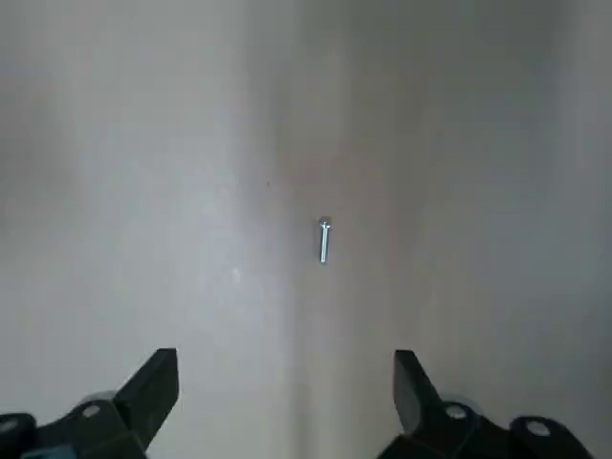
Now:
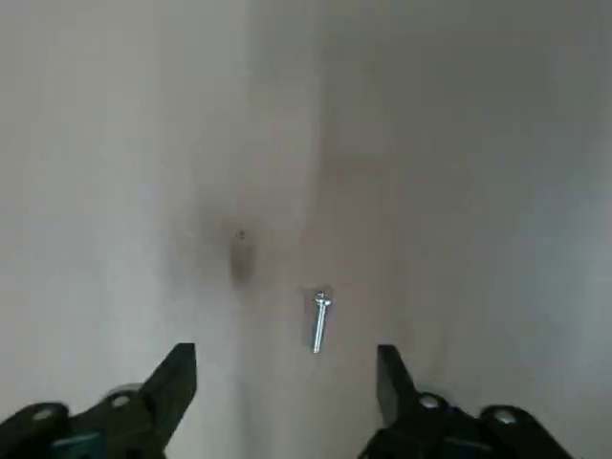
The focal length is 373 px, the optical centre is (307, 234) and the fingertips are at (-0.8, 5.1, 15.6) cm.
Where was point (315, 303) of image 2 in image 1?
[320, 227]
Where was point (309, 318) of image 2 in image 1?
[317, 239]
